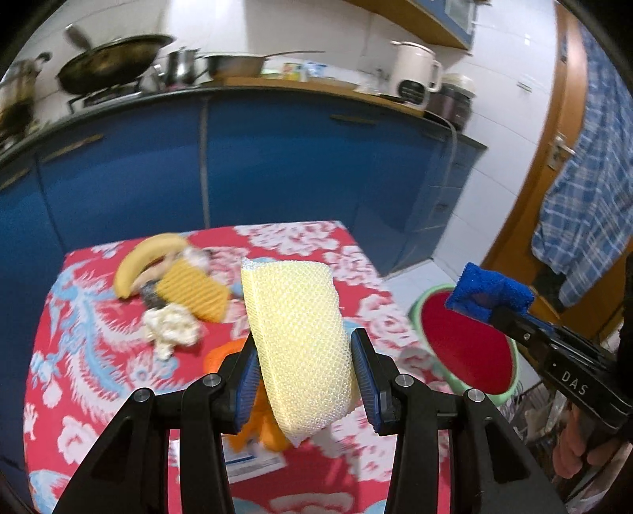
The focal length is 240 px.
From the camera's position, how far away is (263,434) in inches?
6.22

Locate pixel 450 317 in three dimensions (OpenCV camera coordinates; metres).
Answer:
(0.291, 0.099, 0.447)

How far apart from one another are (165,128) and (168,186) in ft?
0.41

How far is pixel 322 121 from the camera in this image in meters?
0.51

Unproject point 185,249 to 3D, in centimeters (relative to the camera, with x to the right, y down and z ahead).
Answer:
(-17.3, -2.9, 30.4)

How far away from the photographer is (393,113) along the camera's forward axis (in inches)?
22.57

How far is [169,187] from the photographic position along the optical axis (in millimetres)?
432

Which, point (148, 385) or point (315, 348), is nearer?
point (315, 348)

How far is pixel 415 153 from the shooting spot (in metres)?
0.73

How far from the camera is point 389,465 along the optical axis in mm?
174

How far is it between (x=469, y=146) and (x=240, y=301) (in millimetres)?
1173

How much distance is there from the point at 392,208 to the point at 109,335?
90.8 cm

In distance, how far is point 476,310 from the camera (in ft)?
0.52

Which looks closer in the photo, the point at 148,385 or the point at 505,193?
the point at 148,385

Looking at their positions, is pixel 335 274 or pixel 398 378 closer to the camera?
pixel 398 378

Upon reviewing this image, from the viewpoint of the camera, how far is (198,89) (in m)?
0.31

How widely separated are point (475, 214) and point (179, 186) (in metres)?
1.33

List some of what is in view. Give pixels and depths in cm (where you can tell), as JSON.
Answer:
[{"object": "banana", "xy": [146, 256], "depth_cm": 30.1}, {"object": "wooden door", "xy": [526, 189]}, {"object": "orange waffle sponge", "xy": [193, 288], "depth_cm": 26.2}, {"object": "bucket", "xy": [467, 348], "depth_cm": 44.0}, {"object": "red floral table", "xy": [99, 355]}, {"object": "pale yellow mesh sponge", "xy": [299, 336]}]
